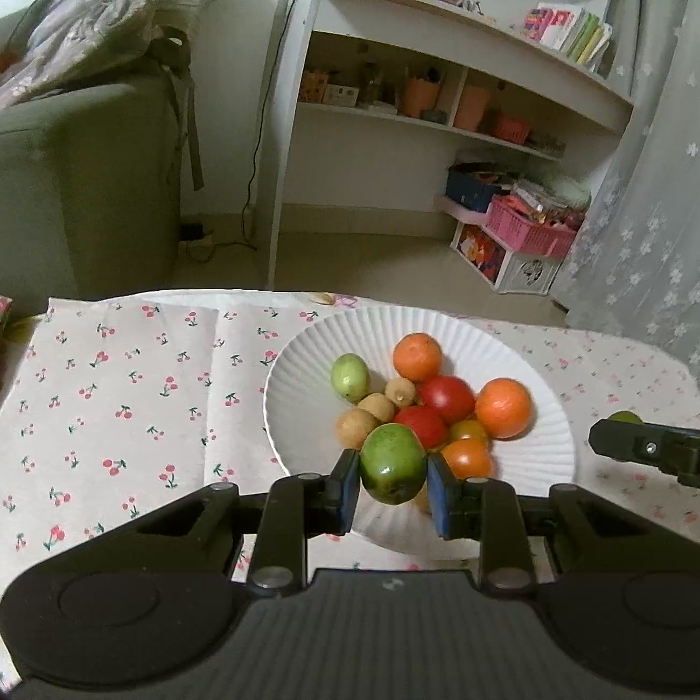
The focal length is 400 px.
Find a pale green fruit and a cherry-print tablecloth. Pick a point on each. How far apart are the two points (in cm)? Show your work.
Pale green fruit: at (350, 377), depth ≈ 25.8 cm
Cherry-print tablecloth: at (108, 408), depth ≈ 23.7 cm
Gap across the image ≈ 18.0 cm
Depth gap = 25.8 - 23.7 = 2.1 cm
Distance = sqrt(gap across the image^2 + depth gap^2) = sqrt(18.0^2 + 2.1^2) = 18.1 cm
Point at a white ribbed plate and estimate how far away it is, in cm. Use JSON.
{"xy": [308, 371], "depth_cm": 26.9}
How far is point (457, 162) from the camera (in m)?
1.253
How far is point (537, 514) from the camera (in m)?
0.091
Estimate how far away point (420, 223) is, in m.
1.382
